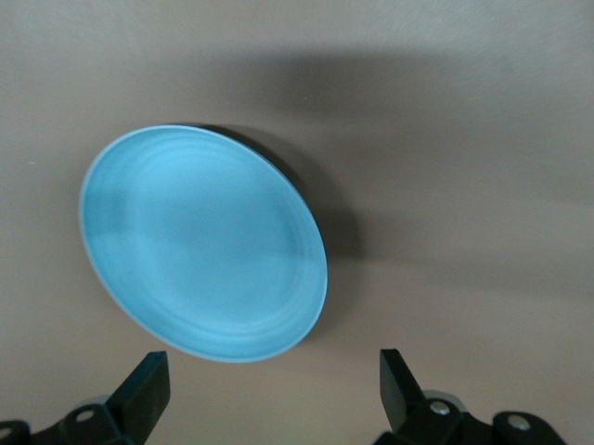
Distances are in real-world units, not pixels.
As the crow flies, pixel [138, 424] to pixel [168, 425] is 36 cm.
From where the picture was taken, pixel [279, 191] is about 25 cm away.
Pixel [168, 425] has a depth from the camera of 42 cm.
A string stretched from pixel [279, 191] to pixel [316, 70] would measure 8 cm.
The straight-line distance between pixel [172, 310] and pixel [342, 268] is 16 cm.
